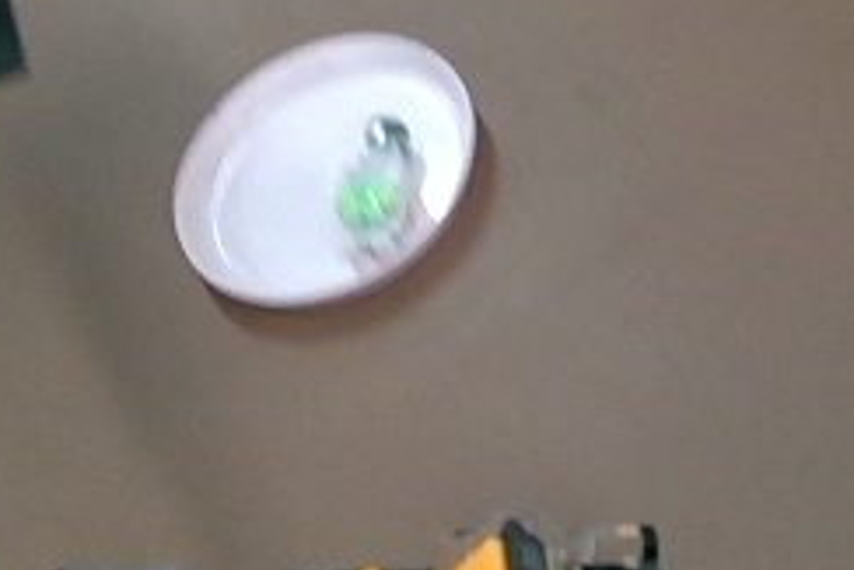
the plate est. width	18.6cm
